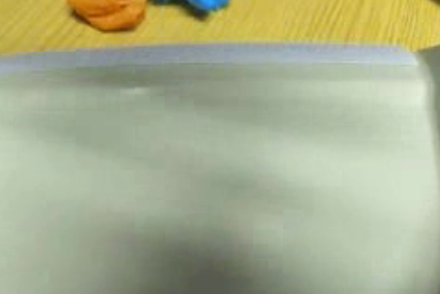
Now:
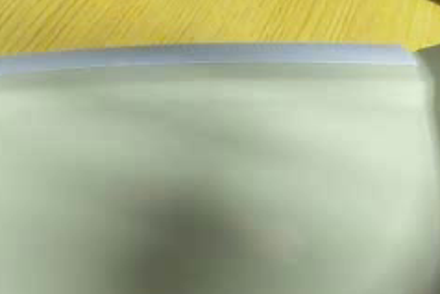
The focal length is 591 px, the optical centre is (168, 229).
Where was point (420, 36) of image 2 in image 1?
out of view
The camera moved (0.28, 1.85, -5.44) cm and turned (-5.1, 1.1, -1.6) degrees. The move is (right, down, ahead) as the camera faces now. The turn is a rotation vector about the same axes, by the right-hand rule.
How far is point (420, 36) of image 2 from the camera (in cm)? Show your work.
Same point in image 1: out of view, so can't triangulate
Estimated depth ≈ 30.6 cm
